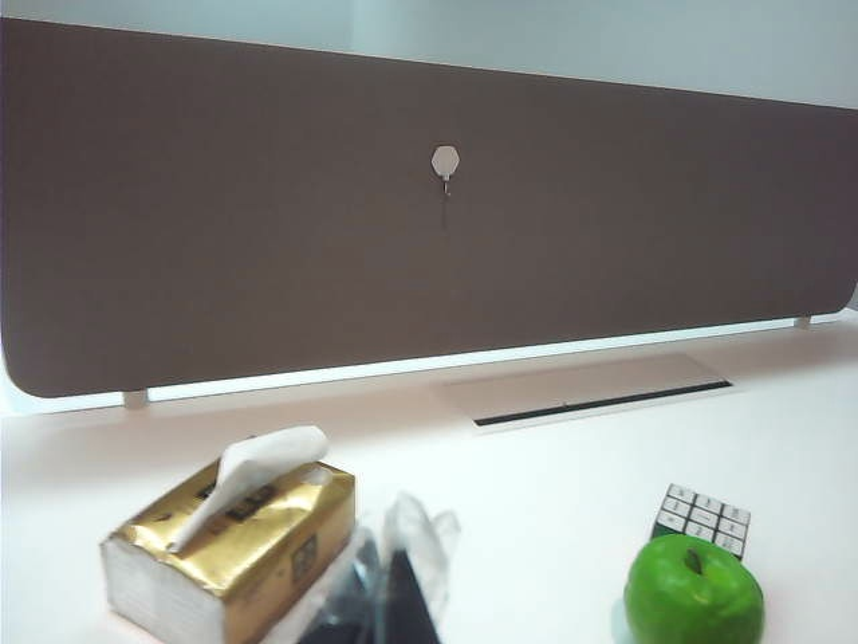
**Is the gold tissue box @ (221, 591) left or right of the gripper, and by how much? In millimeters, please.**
112 millimeters left

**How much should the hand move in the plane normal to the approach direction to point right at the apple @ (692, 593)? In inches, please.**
6.0 inches right, then 9.0 inches down

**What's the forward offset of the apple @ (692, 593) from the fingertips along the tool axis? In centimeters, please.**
17.0 centimeters

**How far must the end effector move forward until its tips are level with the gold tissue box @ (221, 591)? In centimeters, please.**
15.6 centimeters

